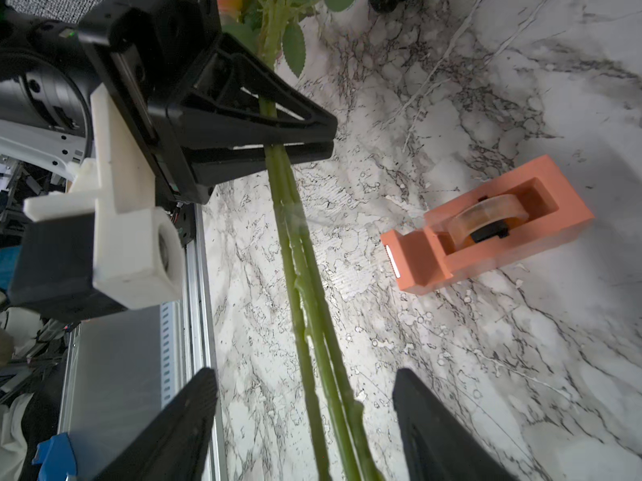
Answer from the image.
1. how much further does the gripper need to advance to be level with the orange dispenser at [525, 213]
~9.2 centimeters
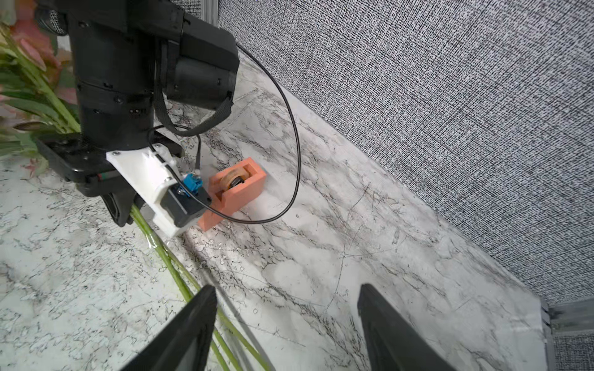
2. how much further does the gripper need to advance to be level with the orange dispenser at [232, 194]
~19.7 centimeters
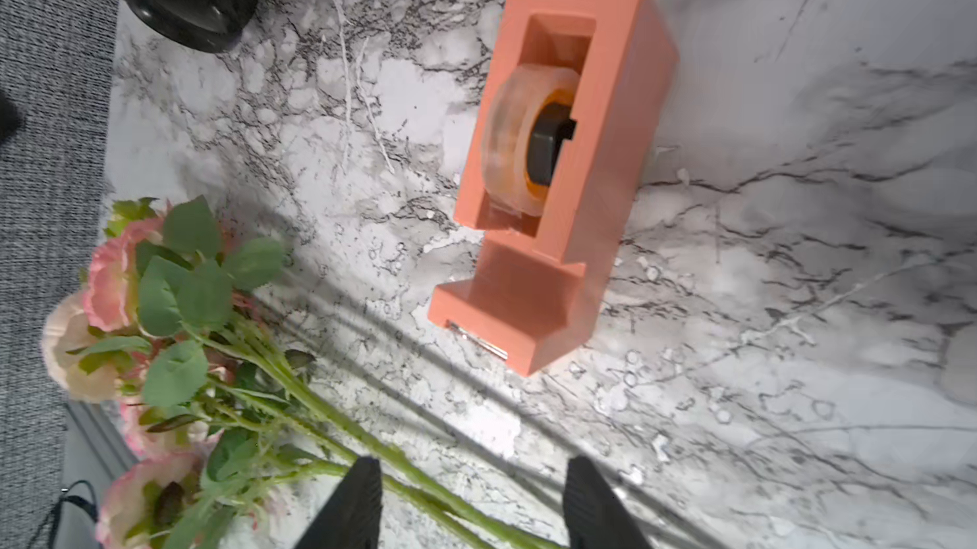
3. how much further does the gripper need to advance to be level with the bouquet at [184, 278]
~15.5 centimeters
